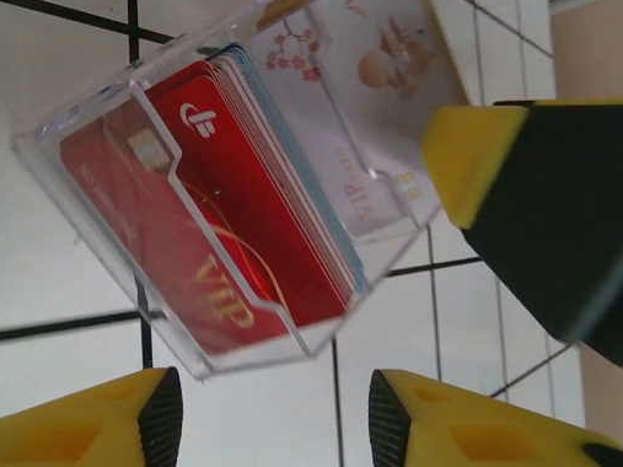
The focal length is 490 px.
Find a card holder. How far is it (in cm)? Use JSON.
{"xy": [241, 177], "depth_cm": 13.4}
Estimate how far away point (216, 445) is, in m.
0.184
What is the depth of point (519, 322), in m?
0.397
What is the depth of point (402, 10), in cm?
15.8
